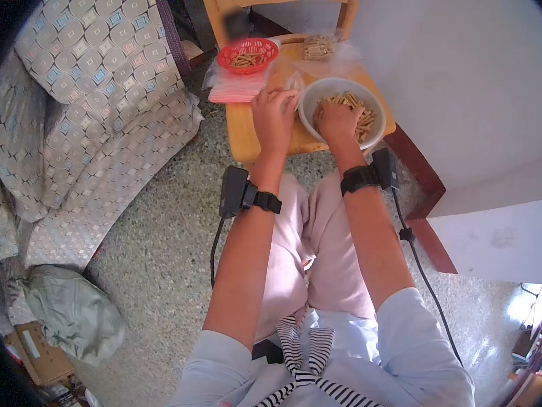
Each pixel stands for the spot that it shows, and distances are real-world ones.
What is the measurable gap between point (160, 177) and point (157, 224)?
0.784 ft

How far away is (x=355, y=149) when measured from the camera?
0.331 m

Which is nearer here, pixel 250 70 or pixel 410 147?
pixel 250 70

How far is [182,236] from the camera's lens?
89.8 centimetres

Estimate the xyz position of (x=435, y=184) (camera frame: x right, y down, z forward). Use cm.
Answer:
(74.5, -8.4, 72.6)

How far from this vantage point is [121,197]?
31.11 inches

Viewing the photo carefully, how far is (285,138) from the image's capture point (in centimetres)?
33.7

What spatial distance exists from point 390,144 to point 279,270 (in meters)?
0.882

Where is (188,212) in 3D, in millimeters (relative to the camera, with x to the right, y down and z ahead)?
(-380, 40, 911)

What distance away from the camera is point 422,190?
30.87 inches

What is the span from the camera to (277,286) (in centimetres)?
36.8

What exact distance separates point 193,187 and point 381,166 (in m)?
0.839

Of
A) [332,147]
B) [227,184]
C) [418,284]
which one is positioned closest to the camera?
[227,184]

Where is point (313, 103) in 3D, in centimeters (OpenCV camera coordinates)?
(9.8, -24.0, 45.1)

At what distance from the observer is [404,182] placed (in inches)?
34.32

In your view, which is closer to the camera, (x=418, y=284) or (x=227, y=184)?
(x=227, y=184)

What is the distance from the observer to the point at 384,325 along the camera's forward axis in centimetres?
19.6

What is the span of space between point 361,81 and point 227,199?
0.494 metres

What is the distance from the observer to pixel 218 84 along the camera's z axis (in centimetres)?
48.0

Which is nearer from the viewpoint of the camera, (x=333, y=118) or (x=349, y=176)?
(x=349, y=176)

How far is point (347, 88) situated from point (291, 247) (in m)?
0.410

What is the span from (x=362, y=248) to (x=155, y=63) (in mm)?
654

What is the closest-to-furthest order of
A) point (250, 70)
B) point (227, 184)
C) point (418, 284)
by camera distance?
point (227, 184) → point (250, 70) → point (418, 284)
